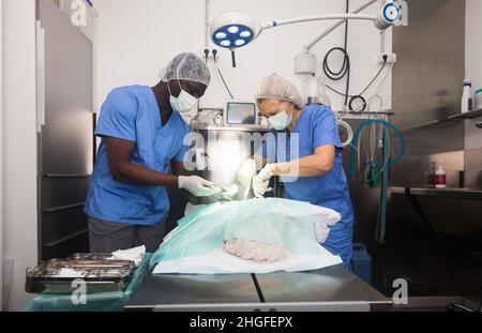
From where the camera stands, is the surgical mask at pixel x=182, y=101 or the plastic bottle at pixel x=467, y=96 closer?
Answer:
The surgical mask, I think.
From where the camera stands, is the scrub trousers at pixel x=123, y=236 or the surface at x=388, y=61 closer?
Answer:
The scrub trousers at pixel x=123, y=236, I think.
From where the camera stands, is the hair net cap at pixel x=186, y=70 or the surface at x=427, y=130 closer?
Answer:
The hair net cap at pixel x=186, y=70, I think.
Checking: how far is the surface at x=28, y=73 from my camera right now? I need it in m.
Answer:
Roughly 2.521 meters.
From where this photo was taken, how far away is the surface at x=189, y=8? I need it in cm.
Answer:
Somewhere near 341.3 centimeters.
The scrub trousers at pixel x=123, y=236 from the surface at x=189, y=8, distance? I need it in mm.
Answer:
I get 1906 millimeters.
